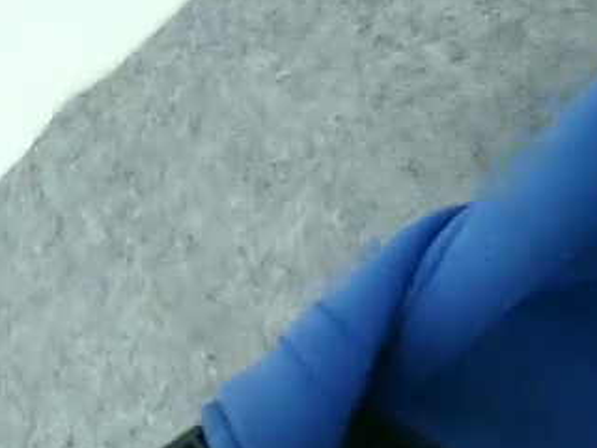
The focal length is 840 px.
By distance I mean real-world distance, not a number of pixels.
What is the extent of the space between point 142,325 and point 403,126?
4.83 inches

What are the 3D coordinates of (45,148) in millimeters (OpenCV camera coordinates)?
(-108, -32, 371)

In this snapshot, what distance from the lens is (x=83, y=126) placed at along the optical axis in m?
0.363

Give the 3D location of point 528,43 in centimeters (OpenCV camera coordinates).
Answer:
(7.4, -5.8, 26.9)

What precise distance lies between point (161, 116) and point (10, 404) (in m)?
0.130

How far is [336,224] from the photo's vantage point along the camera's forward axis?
287 millimetres

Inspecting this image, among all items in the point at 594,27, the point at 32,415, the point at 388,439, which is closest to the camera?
the point at 388,439

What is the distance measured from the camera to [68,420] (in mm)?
325

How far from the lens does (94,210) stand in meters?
0.348

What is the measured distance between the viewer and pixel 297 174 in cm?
30.1

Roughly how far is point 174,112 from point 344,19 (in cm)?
7.8

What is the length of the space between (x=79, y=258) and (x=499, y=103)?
178 millimetres

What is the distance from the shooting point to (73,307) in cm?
33.9

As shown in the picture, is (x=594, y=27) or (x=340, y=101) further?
(x=340, y=101)

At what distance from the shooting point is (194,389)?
11.75 inches

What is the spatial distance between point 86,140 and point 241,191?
8.5 cm

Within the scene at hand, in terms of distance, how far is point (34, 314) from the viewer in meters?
0.349

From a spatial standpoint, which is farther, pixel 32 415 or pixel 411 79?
pixel 32 415

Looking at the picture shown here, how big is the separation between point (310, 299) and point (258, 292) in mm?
22

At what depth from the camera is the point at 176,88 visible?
34.2 cm

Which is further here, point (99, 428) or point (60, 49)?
point (60, 49)

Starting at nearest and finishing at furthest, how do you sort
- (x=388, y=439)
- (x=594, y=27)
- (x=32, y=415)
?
(x=388, y=439) < (x=594, y=27) < (x=32, y=415)

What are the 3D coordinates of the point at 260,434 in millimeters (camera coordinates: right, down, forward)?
(-5, 28, 112)
